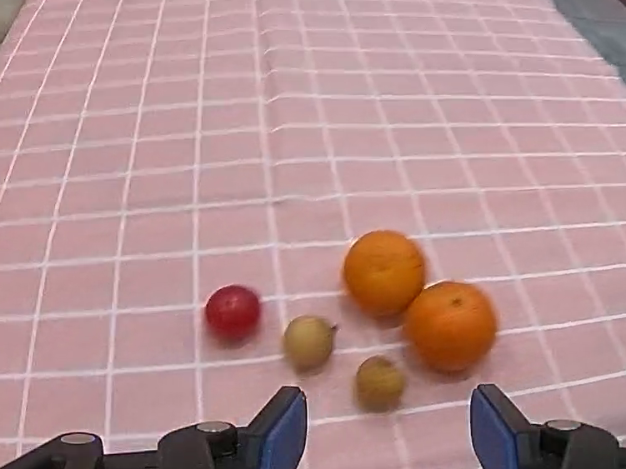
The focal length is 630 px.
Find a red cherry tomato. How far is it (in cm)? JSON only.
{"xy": [233, 306], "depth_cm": 30.5}
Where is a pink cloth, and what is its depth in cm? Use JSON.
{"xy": [228, 88], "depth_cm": 47.1}
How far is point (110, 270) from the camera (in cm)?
33.7
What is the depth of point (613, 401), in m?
0.316
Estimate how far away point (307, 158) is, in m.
0.422
